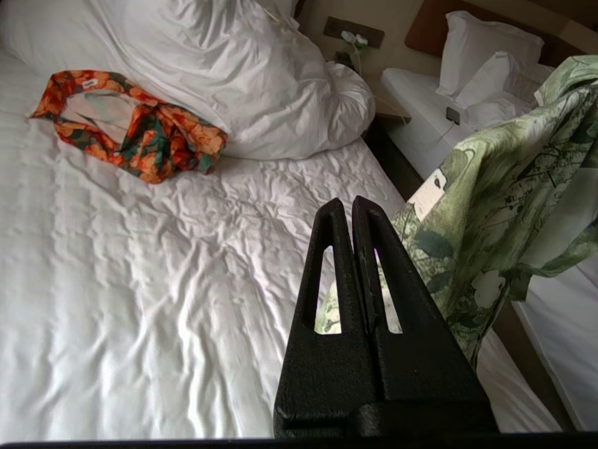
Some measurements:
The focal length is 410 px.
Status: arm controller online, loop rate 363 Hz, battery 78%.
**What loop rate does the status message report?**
The reported loop rate is 363 Hz.

**Pixel (565, 20) is how far from the camera in centimetres? Leave out the unit.**
231

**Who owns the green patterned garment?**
Can't tell from the photo.

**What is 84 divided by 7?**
84 divided by 7 is 12.

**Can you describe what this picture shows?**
A black two-fingered gripper is in front of a bed with rumpled white bedding, with an orange floral garment lying on the bed and a green patterned garment on the right.

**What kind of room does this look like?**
A bedroom, possibly a hotel room.

**what depth is the orange garment @ (128, 125) at
[centimetres] Leave out the unit.**
96

**Of the bunched duvet @ (225, 68) and pixel (61, 274), which is a longer way from the camera?**
bunched duvet @ (225, 68)

